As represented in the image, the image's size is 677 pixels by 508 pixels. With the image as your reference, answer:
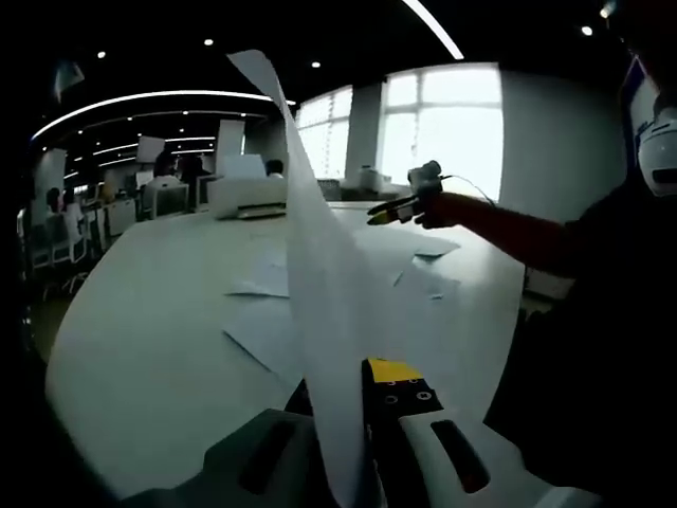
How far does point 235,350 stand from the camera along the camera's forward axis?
0.164 metres

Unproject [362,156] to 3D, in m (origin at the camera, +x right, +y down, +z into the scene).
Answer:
(0.092, -1.471, 3.115)

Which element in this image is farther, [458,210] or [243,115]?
[243,115]

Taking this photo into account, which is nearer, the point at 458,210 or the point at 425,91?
the point at 458,210

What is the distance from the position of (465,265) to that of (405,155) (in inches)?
106.14

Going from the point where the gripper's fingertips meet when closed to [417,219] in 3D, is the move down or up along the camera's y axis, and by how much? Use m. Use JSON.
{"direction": "up", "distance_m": 0.130}

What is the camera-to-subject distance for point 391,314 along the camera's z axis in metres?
0.247

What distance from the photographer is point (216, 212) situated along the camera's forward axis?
27.67 inches

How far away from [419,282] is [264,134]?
6.213m

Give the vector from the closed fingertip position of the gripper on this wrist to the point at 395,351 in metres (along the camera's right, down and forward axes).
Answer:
(0.038, 0.038, 0.064)

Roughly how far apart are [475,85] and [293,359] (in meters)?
3.076

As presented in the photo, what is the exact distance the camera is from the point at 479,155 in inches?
80.77

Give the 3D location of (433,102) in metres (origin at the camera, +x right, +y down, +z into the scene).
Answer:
(0.992, -1.961, 2.258)

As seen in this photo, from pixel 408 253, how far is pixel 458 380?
349mm

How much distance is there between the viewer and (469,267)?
42.5 cm

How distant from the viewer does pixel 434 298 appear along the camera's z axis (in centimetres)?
28.9

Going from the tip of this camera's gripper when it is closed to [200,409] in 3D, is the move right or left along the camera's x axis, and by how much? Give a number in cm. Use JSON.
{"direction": "left", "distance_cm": 10.6}

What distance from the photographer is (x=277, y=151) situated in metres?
4.711

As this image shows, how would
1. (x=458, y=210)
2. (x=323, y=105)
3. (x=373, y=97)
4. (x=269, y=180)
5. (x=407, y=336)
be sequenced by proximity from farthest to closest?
1. (x=323, y=105)
2. (x=373, y=97)
3. (x=269, y=180)
4. (x=458, y=210)
5. (x=407, y=336)

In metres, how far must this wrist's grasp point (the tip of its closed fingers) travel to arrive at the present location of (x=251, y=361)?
0.099

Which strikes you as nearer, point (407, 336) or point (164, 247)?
point (407, 336)

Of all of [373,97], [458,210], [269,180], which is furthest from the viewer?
[373,97]

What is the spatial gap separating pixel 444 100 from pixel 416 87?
499 millimetres

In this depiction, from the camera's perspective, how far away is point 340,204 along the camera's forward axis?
1318 millimetres

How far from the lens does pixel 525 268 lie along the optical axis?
0.448m

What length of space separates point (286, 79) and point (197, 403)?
479.4cm

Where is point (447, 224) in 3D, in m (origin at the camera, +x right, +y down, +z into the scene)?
(0.196, -0.063, 0.445)
